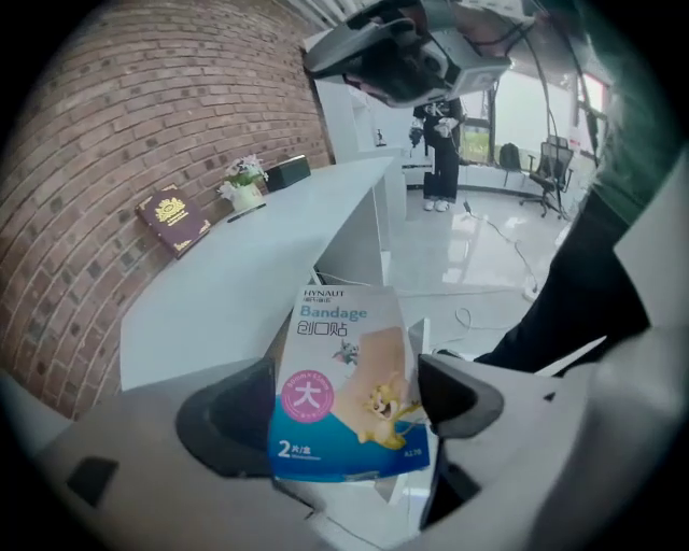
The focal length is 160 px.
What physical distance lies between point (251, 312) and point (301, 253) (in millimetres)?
97

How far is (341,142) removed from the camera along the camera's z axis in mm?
1159

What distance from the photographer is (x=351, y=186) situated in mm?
392

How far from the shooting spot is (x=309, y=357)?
8.8cm

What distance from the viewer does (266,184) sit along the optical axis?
2.074 feet

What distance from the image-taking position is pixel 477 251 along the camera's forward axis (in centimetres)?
124.6

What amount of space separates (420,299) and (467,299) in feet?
1.10

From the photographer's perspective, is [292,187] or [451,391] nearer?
[451,391]

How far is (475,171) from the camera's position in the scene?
2.20 meters

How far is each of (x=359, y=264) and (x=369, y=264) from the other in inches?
2.44

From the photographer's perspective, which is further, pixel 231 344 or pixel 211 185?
pixel 211 185

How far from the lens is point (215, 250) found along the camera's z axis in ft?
1.00

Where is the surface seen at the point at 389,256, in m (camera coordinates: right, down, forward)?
(0.364, -0.153, 1.324)

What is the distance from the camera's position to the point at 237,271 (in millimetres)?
215

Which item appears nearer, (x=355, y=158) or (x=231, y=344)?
(x=231, y=344)

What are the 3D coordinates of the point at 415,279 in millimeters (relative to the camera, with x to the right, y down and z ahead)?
(518, 33, 1155)

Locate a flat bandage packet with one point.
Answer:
(348,386)

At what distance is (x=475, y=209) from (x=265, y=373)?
273.1cm
